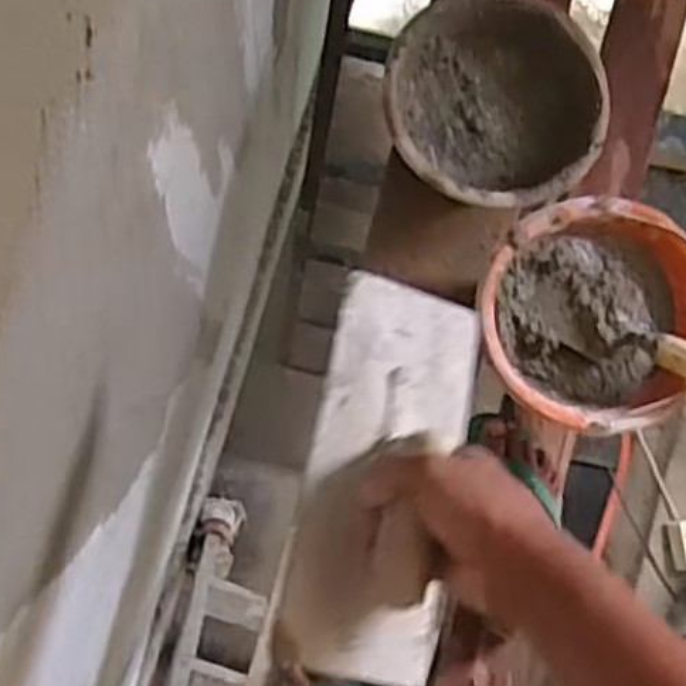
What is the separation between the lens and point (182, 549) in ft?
7.413

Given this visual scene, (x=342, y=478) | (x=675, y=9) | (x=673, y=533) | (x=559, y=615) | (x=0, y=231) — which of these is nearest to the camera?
(x=0, y=231)

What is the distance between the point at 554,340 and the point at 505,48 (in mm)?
346

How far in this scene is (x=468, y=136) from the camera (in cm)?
114.6

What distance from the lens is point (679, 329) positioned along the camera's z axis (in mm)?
1079

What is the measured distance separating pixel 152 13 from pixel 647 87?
83.1 centimetres

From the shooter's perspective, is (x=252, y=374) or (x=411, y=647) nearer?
(x=411, y=647)

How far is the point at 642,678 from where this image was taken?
0.451 metres

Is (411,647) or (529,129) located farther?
(529,129)

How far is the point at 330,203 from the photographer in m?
1.942

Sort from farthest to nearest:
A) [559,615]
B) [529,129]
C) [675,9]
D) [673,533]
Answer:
[673,533] → [675,9] → [529,129] → [559,615]

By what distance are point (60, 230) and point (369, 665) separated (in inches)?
13.11

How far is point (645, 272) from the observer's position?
3.575 feet

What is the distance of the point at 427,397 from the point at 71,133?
31.3cm

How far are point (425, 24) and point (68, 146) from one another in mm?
714

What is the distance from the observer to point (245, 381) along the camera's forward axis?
247.0cm

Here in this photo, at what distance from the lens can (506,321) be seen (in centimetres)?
107.6

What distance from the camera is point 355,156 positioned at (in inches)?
72.84

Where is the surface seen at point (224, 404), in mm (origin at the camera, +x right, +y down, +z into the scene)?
(-287, 150, 2344)

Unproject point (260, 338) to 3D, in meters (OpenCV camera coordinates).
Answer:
(-0.208, -0.013, 2.422)

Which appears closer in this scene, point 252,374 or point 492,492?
point 492,492

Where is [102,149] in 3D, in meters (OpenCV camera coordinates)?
(-0.133, -0.107, 0.535)

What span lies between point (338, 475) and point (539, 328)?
533 mm
